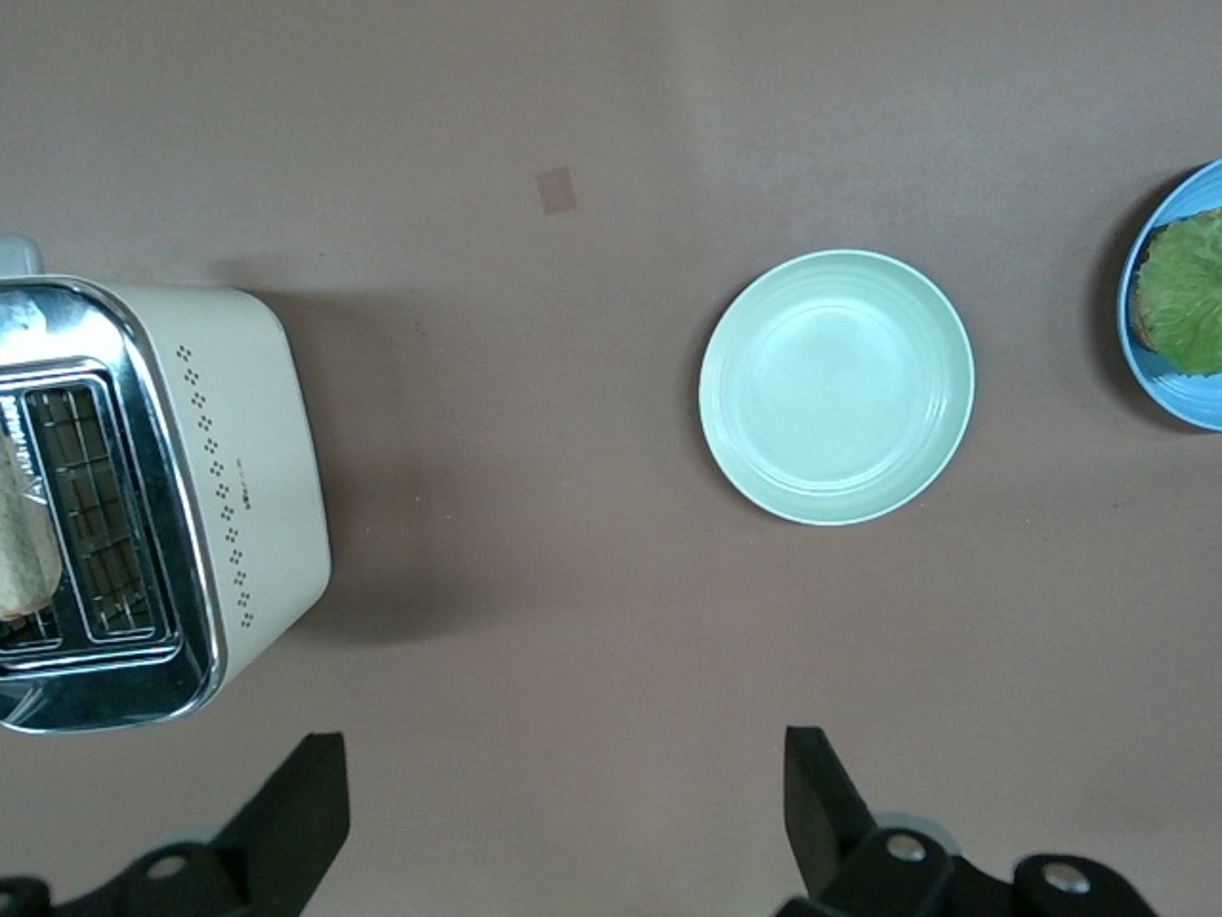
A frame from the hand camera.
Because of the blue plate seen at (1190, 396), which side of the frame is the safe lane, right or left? left
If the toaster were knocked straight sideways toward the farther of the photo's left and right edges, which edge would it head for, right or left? right
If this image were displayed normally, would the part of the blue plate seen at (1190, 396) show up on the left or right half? right
